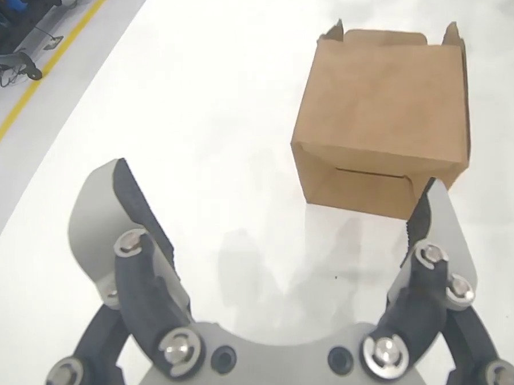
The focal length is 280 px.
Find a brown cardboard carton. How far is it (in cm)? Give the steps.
Position in the image: (382, 123)
Endpoints: (297, 119), (468, 121)
Size in pixels = √((468 − 297)² + (121 − 119)²) = 171 px
Physical size ≈ 8.0 cm
Depth = focal length × physical size ÷ size in pixels = 280 × 8.0 ÷ 171 = 13.1 cm
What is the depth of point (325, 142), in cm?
13.1
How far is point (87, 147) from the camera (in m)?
0.269
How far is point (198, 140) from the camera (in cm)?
24.9
